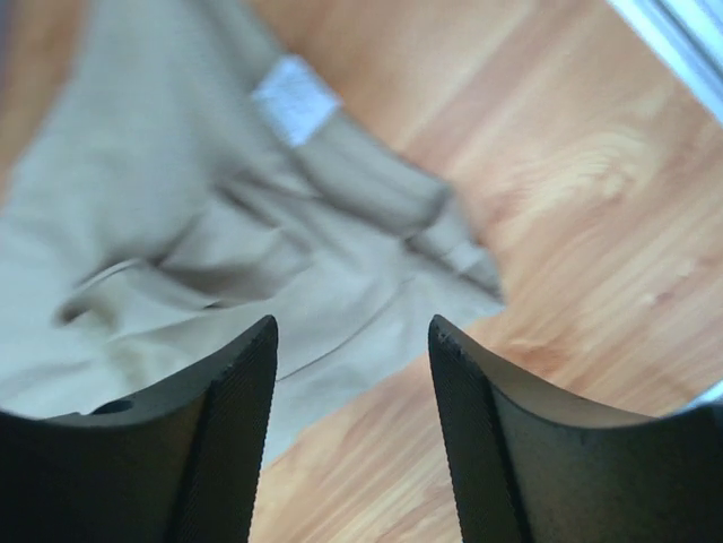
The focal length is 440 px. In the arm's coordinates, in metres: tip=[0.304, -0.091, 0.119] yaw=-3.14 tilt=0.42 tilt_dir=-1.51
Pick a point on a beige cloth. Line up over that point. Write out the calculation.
Beige cloth: at (164, 223)
Going straight down, the gripper lands at: (359, 229)
Gap right in the picture ≈ -0.109 m
Gap up in the picture ≈ 0.001 m
Picture right, in the arm's axes = (cos(yaw), sin(yaw)) = (cos(-3.14), sin(-3.14)) = (-1.000, -0.002)
Picture up, in the arm's axes = (-sin(yaw), cos(yaw)) = (0.002, -1.000)
Move = gap right × picture right + gap up × picture up = -0.109 × (-1.000, -0.002) + 0.001 × (0.002, -1.000) = (0.109, -0.001) m
Target = tip + move = (0.304, -0.091) + (0.109, -0.001) = (0.413, -0.092) m
Length of the move = √(0.109² + (-0.001)²) = 0.109 m
Lined up before the move (within 0.02 m)? 0.109 ≥ 0.02, so no
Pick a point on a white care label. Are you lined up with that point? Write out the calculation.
White care label: at (295, 101)
Going straight down, the gripper lands at: (359, 229)
Gap right in the picture ≈ -0.031 m
Gap up in the picture ≈ 0.065 m
Picture right, in the arm's axes = (cos(yaw), sin(yaw)) = (cos(-3.14), sin(-3.14)) = (-1.000, -0.002)
Picture up, in the arm's axes = (-sin(yaw), cos(yaw)) = (0.002, -1.000)
Move = gap right × picture right + gap up × picture up = -0.031 × (-1.000, -0.002) + 0.065 × (0.002, -1.000) = (0.031, -0.065) m
Target = tip + move = (0.304, -0.091) + (0.031, -0.065) = (0.335, -0.156) m
Length of the move = √(0.031² + (-0.065)²) = 0.072 m
Lined up (within 0.02 m)? 0.072 ≥ 0.02, so no
